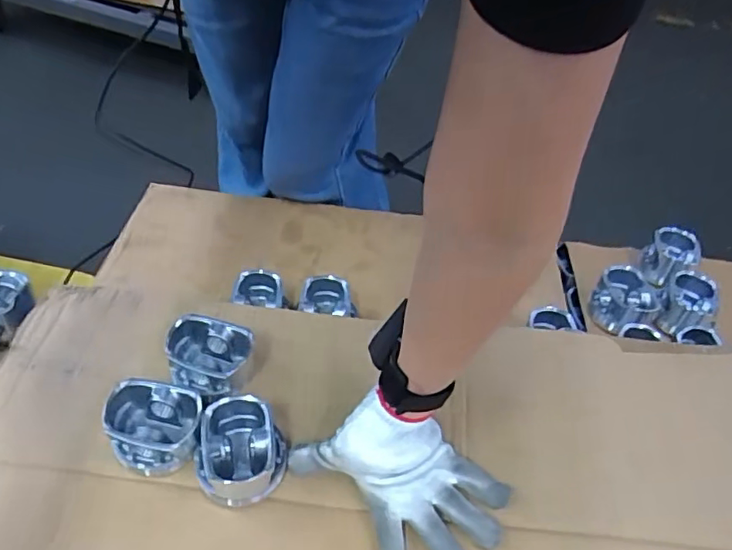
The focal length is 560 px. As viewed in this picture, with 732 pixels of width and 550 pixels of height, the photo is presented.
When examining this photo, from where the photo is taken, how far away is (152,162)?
6.606ft

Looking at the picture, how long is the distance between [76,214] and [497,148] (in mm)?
1901

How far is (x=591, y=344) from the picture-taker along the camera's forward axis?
571 mm

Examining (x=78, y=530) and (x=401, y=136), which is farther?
(x=401, y=136)

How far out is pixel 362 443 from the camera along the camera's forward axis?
1.507ft

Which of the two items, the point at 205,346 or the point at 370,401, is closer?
the point at 370,401

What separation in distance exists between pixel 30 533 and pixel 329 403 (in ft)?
0.841

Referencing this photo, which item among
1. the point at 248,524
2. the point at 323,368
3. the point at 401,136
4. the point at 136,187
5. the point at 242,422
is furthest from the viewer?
the point at 136,187

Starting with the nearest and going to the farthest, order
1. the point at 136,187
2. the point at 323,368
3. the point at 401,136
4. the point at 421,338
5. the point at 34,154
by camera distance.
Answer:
the point at 421,338
the point at 323,368
the point at 401,136
the point at 34,154
the point at 136,187

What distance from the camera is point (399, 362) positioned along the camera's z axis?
0.432 meters

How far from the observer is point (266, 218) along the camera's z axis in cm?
77.4

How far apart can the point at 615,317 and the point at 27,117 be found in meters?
1.880

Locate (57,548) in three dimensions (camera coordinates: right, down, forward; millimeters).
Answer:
(-234, 207, 428)

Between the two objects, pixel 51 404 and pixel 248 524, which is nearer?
pixel 248 524

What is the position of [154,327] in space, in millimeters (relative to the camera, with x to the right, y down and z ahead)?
(-213, 52, 566)

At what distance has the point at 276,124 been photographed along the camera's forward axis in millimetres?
731

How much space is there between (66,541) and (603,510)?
1.438 ft

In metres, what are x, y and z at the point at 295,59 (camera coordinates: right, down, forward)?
(-0.082, -0.250, 0.656)

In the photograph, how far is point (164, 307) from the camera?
594 millimetres

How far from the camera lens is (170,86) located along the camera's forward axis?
1.723m

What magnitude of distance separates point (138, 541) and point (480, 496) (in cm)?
27.4

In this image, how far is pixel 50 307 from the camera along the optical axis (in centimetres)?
57.1

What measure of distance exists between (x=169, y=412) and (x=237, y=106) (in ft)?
1.553
